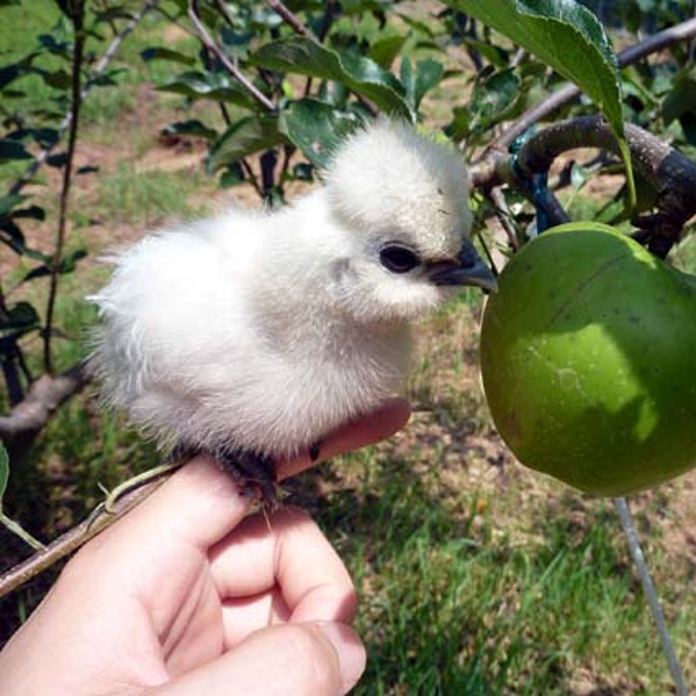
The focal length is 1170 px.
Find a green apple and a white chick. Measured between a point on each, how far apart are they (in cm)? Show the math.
Green apple: at (611, 361), depth ~ 27.7 cm
White chick: at (287, 307), depth ~ 35.0 cm
Gap across the image ~ 8.9 cm
Depth gap = 35.0 - 27.7 = 7.3 cm
Total distance = sqrt(gap across the image**2 + depth gap**2) = sqrt(8.9**2 + 7.3**2) = 11.5 cm
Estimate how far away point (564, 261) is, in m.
0.283
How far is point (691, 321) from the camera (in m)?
0.278
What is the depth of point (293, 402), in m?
0.361
